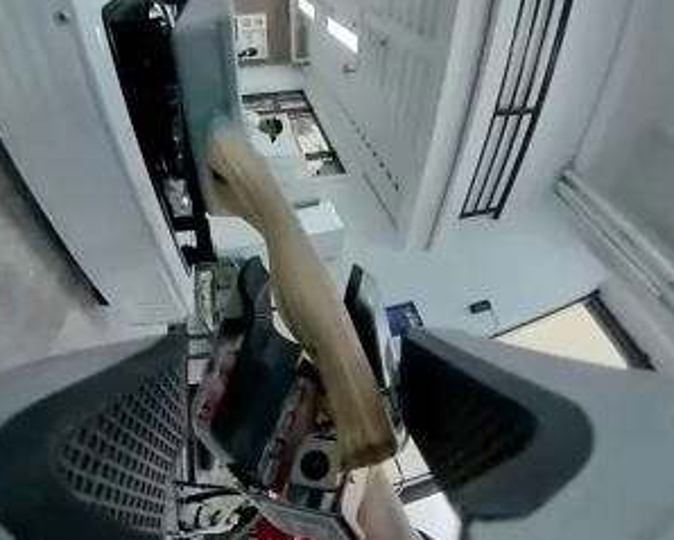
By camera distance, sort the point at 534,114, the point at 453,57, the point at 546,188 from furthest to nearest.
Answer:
the point at 546,188 → the point at 534,114 → the point at 453,57

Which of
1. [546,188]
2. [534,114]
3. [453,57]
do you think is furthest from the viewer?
[546,188]

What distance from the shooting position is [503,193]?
12.119 ft

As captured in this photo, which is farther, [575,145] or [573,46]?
[575,145]

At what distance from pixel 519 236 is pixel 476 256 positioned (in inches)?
28.45

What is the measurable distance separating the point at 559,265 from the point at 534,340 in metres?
0.959

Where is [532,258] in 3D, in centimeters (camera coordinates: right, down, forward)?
(218.8, -4.0, 366.7)

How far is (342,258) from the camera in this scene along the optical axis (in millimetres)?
3465

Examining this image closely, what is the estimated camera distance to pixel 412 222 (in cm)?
325.6

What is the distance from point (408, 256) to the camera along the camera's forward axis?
11.678 feet

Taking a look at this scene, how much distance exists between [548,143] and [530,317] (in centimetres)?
189.9

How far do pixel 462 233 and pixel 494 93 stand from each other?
1.772m

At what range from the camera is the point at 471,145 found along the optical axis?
264.5cm

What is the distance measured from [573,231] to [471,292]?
186.4 centimetres

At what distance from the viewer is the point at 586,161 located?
3.678 meters

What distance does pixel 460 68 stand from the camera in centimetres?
210.8

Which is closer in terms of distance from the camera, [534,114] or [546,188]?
[534,114]

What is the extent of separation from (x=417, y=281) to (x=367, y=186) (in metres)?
1.424

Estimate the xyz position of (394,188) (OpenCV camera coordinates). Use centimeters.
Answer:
(68.3, -92.6, 388.4)

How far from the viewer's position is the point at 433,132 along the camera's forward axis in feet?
8.158

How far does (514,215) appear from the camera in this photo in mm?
4035

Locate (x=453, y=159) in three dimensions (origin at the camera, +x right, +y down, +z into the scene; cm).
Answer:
(102.2, -91.3, 277.2)

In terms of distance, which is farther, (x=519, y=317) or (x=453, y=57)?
(x=519, y=317)
